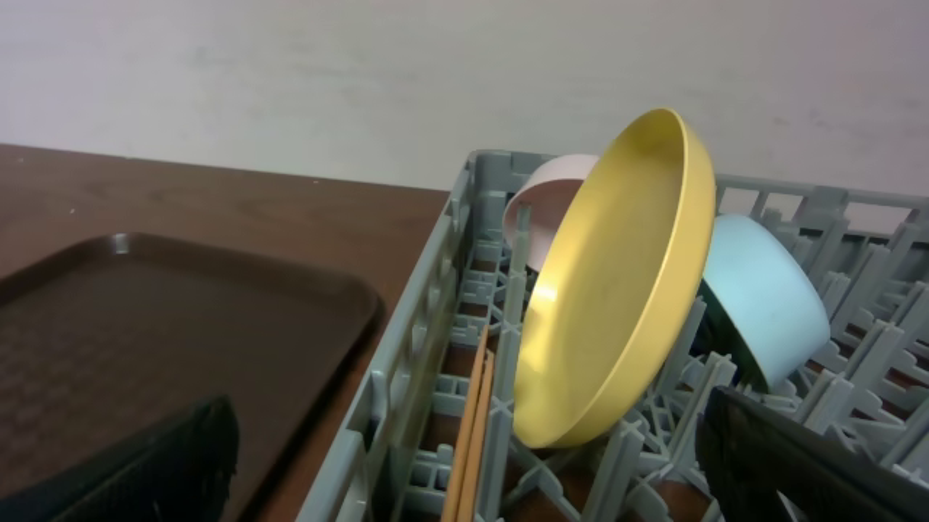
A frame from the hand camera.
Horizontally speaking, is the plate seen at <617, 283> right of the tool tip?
yes
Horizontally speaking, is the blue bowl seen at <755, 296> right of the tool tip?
yes
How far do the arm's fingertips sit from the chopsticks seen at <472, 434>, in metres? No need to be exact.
0.19 metres
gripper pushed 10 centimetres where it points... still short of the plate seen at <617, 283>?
yes
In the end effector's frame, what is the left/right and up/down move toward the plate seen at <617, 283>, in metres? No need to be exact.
0.09 metres to the right; 0.05 metres down
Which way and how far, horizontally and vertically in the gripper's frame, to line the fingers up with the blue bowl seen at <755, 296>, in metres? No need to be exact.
0.17 metres to the right; 0.06 metres down
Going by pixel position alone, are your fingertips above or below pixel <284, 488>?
above
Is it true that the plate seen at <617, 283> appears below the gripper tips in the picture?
no
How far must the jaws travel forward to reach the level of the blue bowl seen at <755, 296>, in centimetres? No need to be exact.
16 centimetres
